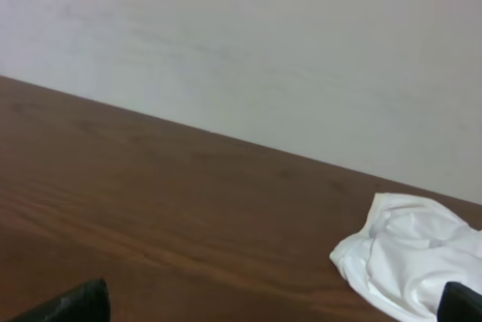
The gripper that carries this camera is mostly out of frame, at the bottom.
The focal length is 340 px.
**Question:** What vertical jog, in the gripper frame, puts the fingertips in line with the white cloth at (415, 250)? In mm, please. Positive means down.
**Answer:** 143

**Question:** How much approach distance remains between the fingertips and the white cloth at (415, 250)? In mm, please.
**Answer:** 229

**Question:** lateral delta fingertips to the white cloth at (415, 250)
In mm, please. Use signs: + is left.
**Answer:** -152

